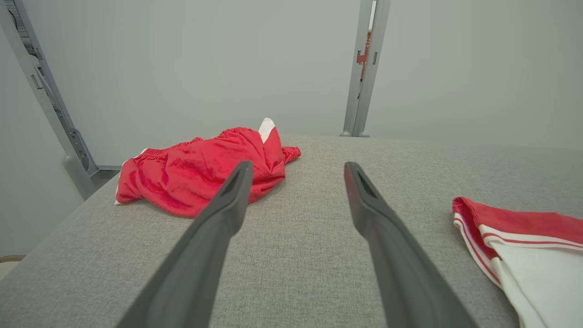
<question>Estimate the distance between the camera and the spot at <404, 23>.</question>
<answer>612mm</answer>
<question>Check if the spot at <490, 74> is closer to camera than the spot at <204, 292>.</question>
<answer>No</answer>
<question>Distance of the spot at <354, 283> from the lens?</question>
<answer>194mm</answer>
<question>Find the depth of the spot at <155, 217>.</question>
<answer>258mm</answer>
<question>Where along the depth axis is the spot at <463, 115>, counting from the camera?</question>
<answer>737mm</answer>
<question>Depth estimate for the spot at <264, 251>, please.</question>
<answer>219mm</answer>
